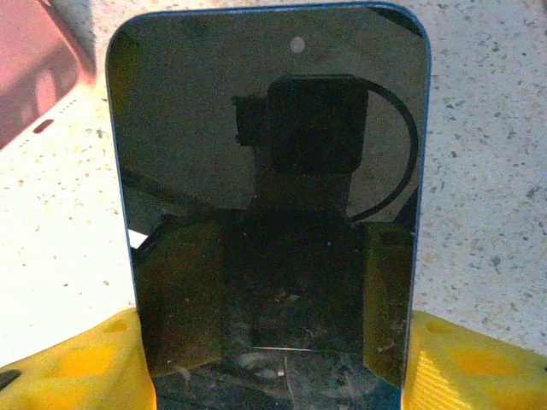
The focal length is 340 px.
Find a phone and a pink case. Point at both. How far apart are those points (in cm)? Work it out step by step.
Phone: pixel (268, 124), depth: about 7.4 cm
Pink case: pixel (44, 64), depth: about 16.1 cm
Offset across the image: about 12.2 cm
Depth offset = 16.1 - 7.4 = 8.7 cm
Straight-line distance = sqrt(offset across the image^2 + depth offset^2) = sqrt(12.2^2 + 8.7^2) = 15.0 cm
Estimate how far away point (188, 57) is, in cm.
7.2
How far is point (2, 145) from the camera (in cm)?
16.9
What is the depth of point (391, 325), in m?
0.084
